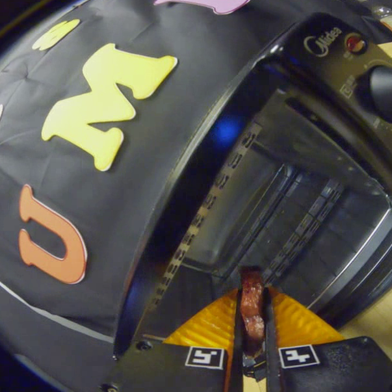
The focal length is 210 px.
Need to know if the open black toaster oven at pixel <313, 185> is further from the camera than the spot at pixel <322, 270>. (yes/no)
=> Yes
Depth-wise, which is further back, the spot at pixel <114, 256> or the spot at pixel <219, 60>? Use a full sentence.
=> Between the spot at pixel <219, 60> and the spot at pixel <114, 256>, the one that lies farther from the camera is the spot at pixel <114, 256>.
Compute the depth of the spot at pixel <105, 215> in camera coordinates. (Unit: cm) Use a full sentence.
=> The distance from the camera to the spot at pixel <105, 215> is 51.9 centimetres.
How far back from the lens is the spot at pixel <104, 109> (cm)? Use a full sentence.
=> The image puts the spot at pixel <104, 109> at a depth of 47.1 centimetres.
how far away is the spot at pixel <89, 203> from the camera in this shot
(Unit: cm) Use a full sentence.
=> Measured from the camera, the spot at pixel <89, 203> is 51.5 centimetres away.
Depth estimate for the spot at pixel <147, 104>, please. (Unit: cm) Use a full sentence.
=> Looking through the camera, the spot at pixel <147, 104> is about 46.7 centimetres away.
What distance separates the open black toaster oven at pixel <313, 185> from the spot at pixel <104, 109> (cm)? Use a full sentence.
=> Going straight from the open black toaster oven at pixel <313, 185> to the spot at pixel <104, 109> covers 53.2 centimetres.
